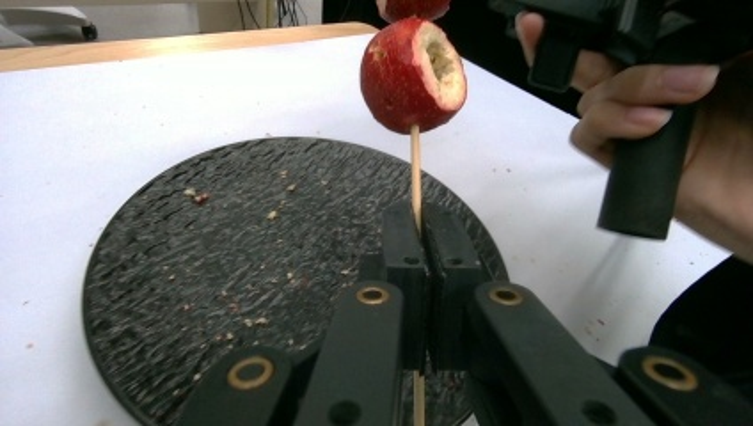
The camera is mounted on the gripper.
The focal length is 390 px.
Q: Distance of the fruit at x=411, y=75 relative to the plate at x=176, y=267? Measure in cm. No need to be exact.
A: Straight line: 15 cm.
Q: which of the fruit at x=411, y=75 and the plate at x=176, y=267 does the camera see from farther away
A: The more distant is the plate.
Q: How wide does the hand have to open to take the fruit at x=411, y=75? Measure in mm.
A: I'd put it at 26 mm.
